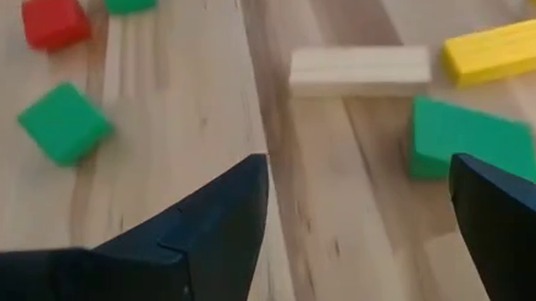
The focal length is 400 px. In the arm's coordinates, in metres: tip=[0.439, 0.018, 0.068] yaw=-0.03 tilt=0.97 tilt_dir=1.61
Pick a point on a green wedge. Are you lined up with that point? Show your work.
Green wedge: pixel (469, 139)
Going straight down, the gripper lands at: (368, 245)
Offset right in the picture ≈ 0.048 m
Offset up in the picture ≈ 0.040 m
Picture right, in the arm's axes = (cos(yaw), sin(yaw)) = (cos(-0.03), sin(-0.03)) = (1.000, -0.030)
Picture up, in the arm's axes = (-sin(yaw), cos(yaw)) = (0.030, 1.000)
Move = offset right × picture right + offset up × picture up = 0.048 × (1.000, -0.030) + 0.040 × (0.030, 1.000) = (0.049, 0.039) m
New position = tip + move = (0.439, 0.018) + (0.049, 0.039) = (0.488, 0.057) m
Distance to move = √(0.049² + 0.039²) = 0.063 m
Lined up (within 0.02 m)? 0.063 ≥ 0.02, so no
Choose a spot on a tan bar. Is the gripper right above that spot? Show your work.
Tan bar: pixel (358, 71)
Going straight down, the gripper lands at: (368, 245)
Offset right in the picture ≈ 0.000 m
Offset up in the picture ≈ 0.083 m
Picture right, in the arm's axes = (cos(yaw), sin(yaw)) = (cos(-0.03), sin(-0.03)) = (1.000, -0.030)
Picture up, in the arm's axes = (-sin(yaw), cos(yaw)) = (0.030, 1.000)
Move = offset right × picture right + offset up × picture up = 0.000 × (1.000, -0.030) + 0.083 × (0.030, 1.000) = (0.002, 0.083) m
New position = tip + move = (0.439, 0.018) + (0.002, 0.083) = (0.441, 0.101) m
Distance to move = √(0.002² + 0.083²) = 0.083 m
Lined up (within 0.02 m)? 0.083 ≥ 0.02, so no
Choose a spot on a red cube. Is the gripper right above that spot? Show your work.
Red cube: pixel (54, 17)
Going straight down, the gripper lands at: (368, 245)
Offset right in the picture ≈ -0.181 m
Offset up in the picture ≈ 0.130 m
Picture right, in the arm's axes = (cos(yaw), sin(yaw)) = (cos(-0.03), sin(-0.03)) = (1.000, -0.030)
Picture up, in the arm's axes = (-sin(yaw), cos(yaw)) = (0.030, 1.000)
Move = offset right × picture right + offset up × picture up = -0.181 × (1.000, -0.030) + 0.130 × (0.030, 1.000) = (-0.177, 0.135) m
New position = tip + move = (0.439, 0.018) + (-0.177, 0.135) = (0.262, 0.153) m
Distance to move = √((-0.177)² + 0.135²) = 0.223 m
Lined up (within 0.02 m)? 0.223 ≥ 0.02, so no
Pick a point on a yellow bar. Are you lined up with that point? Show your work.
Yellow bar: pixel (514, 46)
Going straight down, the gripper lands at: (368, 245)
Offset right in the picture ≈ 0.081 m
Offset up in the picture ≈ 0.095 m
Picture right, in the arm's axes = (cos(yaw), sin(yaw)) = (cos(-0.03), sin(-0.03)) = (1.000, -0.030)
Picture up, in the arm's axes = (-sin(yaw), cos(yaw)) = (0.030, 1.000)
Move = offset right × picture right + offset up × picture up = 0.081 × (1.000, -0.030) + 0.095 × (0.030, 1.000) = (0.084, 0.093) m
New position = tip + move = (0.439, 0.018) + (0.084, 0.093) = (0.523, 0.111) m
Distance to move = √(0.084² + 0.093²) = 0.125 m
Lined up (within 0.02 m)? 0.125 ≥ 0.02, so no
